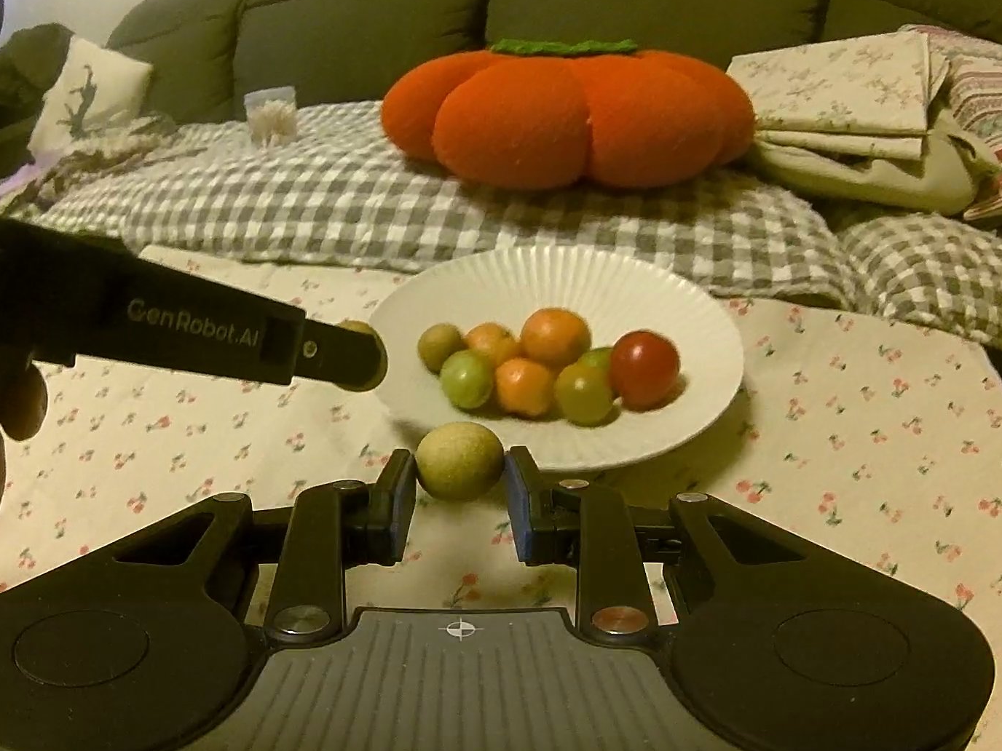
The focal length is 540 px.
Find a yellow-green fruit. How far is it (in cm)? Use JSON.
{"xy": [459, 456], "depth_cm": 13.1}
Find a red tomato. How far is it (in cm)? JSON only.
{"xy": [645, 361], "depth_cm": 25.7}
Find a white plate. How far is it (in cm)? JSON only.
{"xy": [617, 292], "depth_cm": 35.5}
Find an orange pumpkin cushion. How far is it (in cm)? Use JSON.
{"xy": [553, 118], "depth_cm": 38.5}
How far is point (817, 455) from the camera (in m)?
0.24
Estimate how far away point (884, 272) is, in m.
0.36
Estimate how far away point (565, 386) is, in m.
0.27
